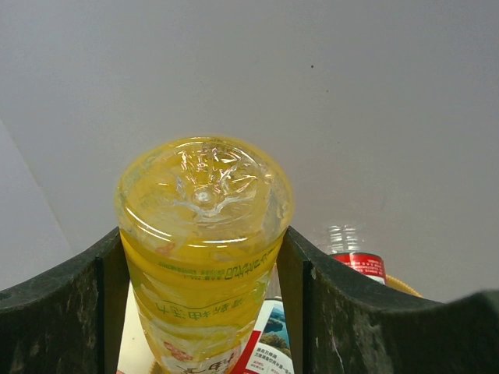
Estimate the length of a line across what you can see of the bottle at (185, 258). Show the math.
True span: about 5.4 cm
Opposite edges: (129, 270), (280, 240)
Span in pixels = sqrt((280 - 129)^2 + (270 - 240)^2) = 154 px
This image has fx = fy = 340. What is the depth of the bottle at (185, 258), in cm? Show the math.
Distance from the camera = focal length * true span / span in pixels = 340 * 5.4 / 154 = 11.9 cm
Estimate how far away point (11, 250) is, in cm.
67.3
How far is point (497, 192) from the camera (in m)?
0.359
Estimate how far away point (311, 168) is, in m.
0.430
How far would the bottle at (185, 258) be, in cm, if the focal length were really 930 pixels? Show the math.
Distance from the camera = focal length * true span / span in pixels = 930 * 5.4 / 154 = 32.6 cm
